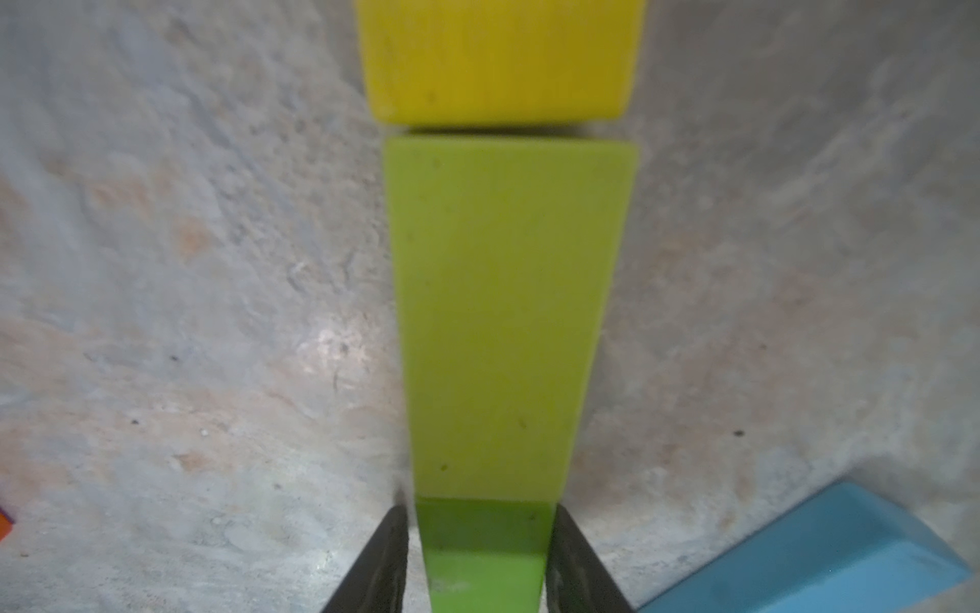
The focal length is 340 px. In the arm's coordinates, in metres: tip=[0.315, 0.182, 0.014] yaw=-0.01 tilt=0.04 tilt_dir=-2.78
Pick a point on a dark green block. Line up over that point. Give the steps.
Dark green block: pixel (482, 558)
Where the gripper would land: (477, 521)
Offset right in the image: about 0.002 m
Offset up in the image: about 0.007 m (measured parallel to the ground, though from here the point appears below the landing spot)
Image right, in the arm's axes = (cos(yaw), sin(yaw)) = (cos(-0.01), sin(-0.01)) = (1.000, -0.010)
Image up, in the arm's axes = (-sin(yaw), cos(yaw)) = (0.010, 1.000)
Move = offset right * image right + offset up * image up = 0.002 * (1.000, -0.010) + 0.007 * (0.010, 1.000) = (0.002, 0.007) m
Goal = tip + move = (0.315, 0.182) + (0.002, 0.007) = (0.317, 0.189) m
Distance to move = sqrt(0.002^2 + 0.007^2) = 0.007 m
Already lined up (within 0.02 m)? 0.007 < 0.02, so yes
